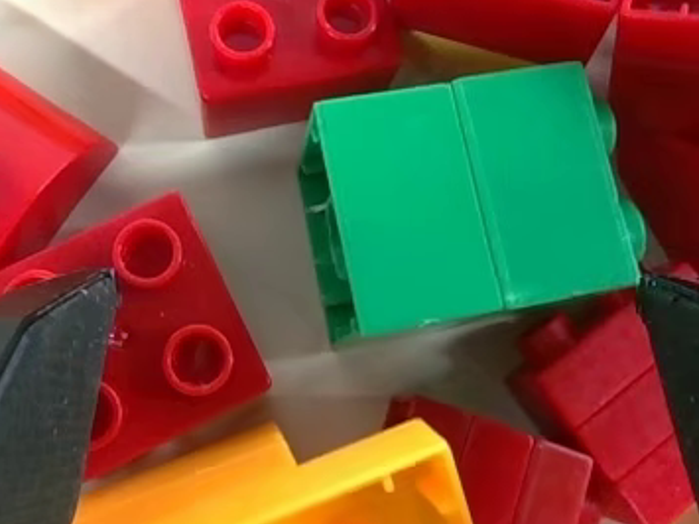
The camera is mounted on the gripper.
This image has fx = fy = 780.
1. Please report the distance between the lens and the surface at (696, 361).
Its depth is about 0.089 metres.
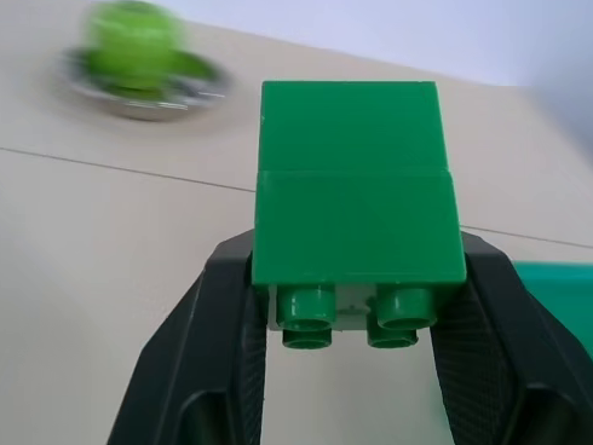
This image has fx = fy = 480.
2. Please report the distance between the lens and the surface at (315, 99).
Its depth is about 0.082 metres.
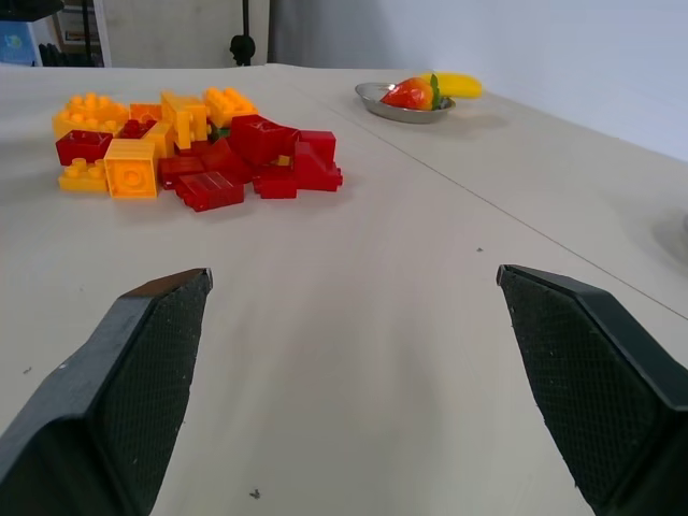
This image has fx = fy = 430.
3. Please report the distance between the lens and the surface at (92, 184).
Its depth is about 0.310 metres.
